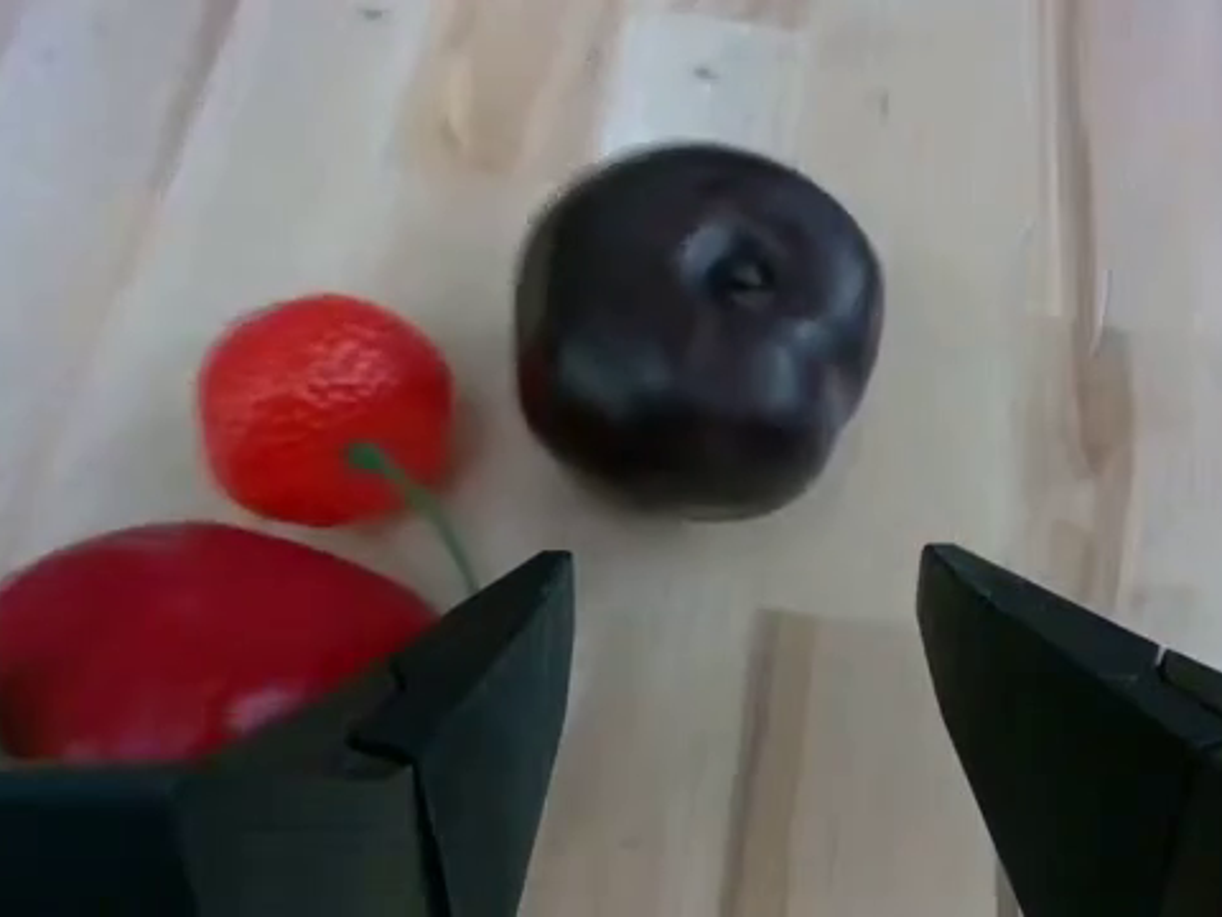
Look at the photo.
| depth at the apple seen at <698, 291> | 11.2 centimeters |
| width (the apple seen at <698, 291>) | 5.3 centimeters |
